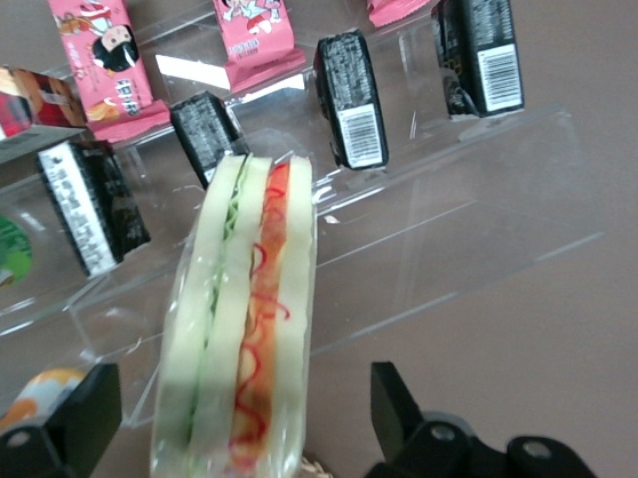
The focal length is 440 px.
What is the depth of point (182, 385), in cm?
15.4
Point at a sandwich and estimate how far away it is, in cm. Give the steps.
Pixel: (245, 331)
Edges: (165, 319), (311, 328)
Span in pixels = √((311 - 165)² + (328 - 319)²) = 146 px
Actual span ≈ 5.8 cm
Distance from the camera = focal length × actual span / span in pixels = 440 × 5.8 / 146 = 17.5 cm
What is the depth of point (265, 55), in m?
0.308
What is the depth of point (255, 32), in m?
0.303
